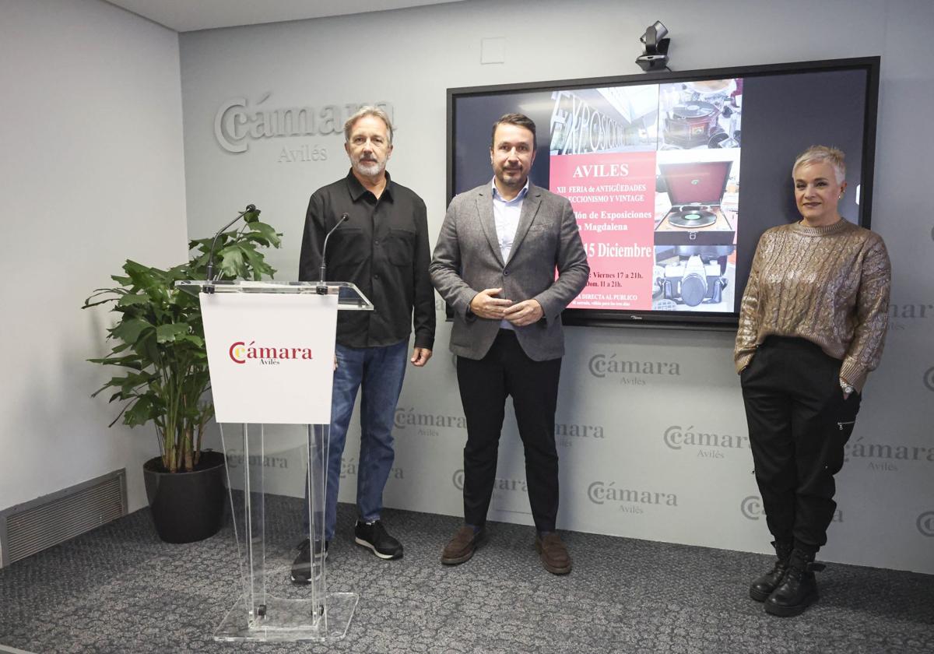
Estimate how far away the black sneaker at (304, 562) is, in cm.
216.4
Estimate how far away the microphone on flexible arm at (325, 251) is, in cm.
194.3
